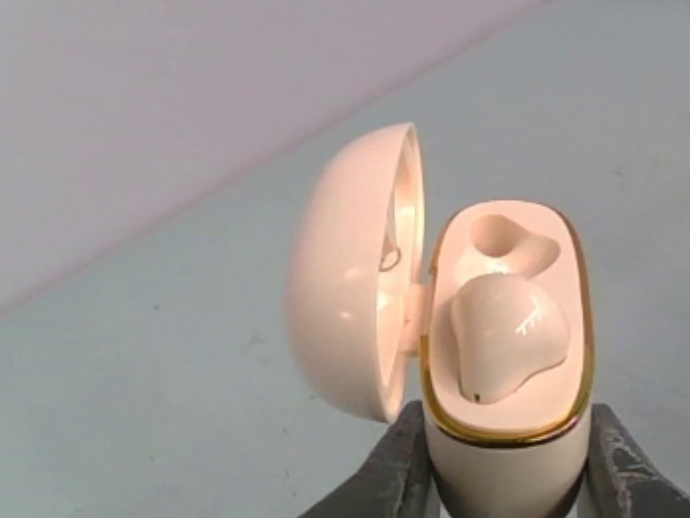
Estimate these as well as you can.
Does the spot at pixel (581, 364) appear deeper in the image than the spot at pixel (506, 126)? Write 1 for yes and 0 for no. 0
The spot at pixel (248, 290) and the spot at pixel (236, 481): which one is nearer to the camera? The spot at pixel (236, 481), I think.
In this picture, how far from the camera is the spot at pixel (161, 453)? That's 540 millimeters.
Estimate depth: the spot at pixel (435, 310). It's roughly 112 millimeters from the lens.
how far is it the spot at pixel (581, 364) to the spot at pixel (236, 481) It comes to 430 millimeters.
what is distance between the spot at pixel (439, 108) and the spot at pixel (248, 290) Approximately 258 millimeters.
Measure the straight-line distance from the spot at pixel (435, 310) to the spot at pixel (506, 126). Around 642 millimeters.
the camera and the spot at pixel (439, 108) less than 500 millimeters apart? Write 1 for yes and 0 for no. 0
